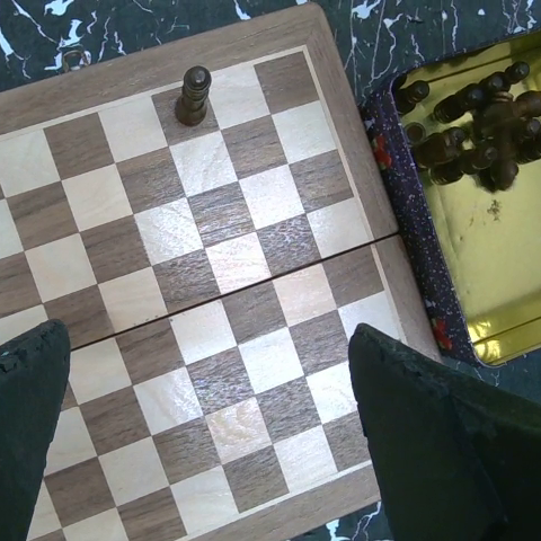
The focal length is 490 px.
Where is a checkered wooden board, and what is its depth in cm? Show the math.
Position in the image: (209, 423)
Edges: (175, 314), (247, 515)
Size in pixels = sqrt((247 - 175)^2 + (515 - 314)^2) = 214 px
True size ≈ 12.0 cm
Depth = focal length * true size / size in pixels = 490 * 12.0 / 214 = 27.5 cm
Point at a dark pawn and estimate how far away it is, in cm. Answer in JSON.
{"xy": [193, 102], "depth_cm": 24.3}
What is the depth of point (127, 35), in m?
0.293
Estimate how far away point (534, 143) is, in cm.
29.9
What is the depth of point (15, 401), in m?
0.108
